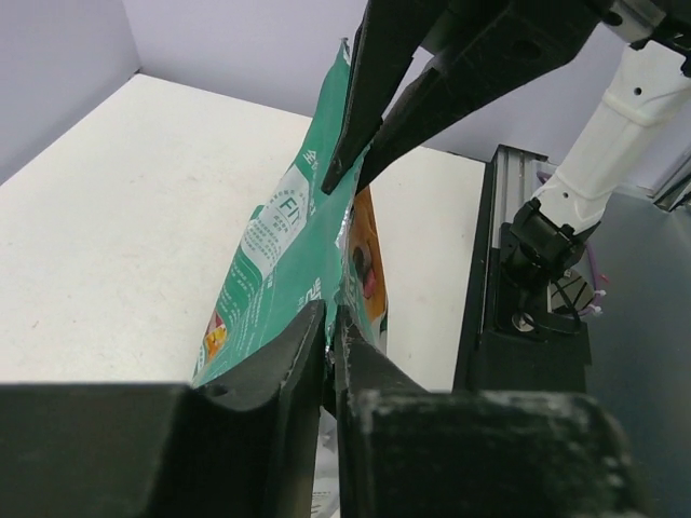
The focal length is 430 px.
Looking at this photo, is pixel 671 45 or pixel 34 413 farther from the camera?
pixel 671 45

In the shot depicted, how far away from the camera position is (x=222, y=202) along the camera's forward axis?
64.8cm

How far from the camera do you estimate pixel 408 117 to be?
15.4cm

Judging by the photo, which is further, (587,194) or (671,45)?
(587,194)

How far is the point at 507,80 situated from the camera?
0.12m

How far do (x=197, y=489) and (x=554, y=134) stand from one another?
84.5 centimetres

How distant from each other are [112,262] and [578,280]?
65.1cm

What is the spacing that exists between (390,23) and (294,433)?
11.7 cm

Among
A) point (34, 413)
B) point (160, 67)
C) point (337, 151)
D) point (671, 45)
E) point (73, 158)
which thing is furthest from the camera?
point (160, 67)

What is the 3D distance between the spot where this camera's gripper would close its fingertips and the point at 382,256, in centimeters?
47.0

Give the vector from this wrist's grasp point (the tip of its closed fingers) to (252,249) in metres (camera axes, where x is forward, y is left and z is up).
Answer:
(0.140, 0.057, 0.027)

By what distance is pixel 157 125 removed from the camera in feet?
2.44

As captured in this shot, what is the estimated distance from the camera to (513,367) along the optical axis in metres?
0.52

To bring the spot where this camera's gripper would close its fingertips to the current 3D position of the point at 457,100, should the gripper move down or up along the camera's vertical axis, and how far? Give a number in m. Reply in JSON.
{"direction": "up", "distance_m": 0.072}

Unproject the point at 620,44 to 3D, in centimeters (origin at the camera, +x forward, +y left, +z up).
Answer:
(61.6, -40.7, 32.2)

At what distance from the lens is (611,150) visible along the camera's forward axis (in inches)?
16.02

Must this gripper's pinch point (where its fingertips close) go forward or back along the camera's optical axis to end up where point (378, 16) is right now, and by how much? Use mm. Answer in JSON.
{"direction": "back", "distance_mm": 24}

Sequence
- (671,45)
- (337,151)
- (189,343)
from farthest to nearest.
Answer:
(189,343) > (671,45) > (337,151)

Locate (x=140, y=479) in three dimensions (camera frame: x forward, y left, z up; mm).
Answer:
(30, 14, -15)

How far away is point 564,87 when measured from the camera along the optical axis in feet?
2.24

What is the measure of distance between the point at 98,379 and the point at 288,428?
19.49 inches

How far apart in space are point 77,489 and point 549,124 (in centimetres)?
84.3

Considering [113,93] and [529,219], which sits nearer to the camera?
[529,219]

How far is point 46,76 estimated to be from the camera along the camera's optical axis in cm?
67.2

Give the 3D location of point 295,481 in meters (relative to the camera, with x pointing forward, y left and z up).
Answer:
(0.075, 0.008, -0.039)

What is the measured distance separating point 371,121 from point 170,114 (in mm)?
720

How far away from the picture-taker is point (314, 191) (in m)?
0.21
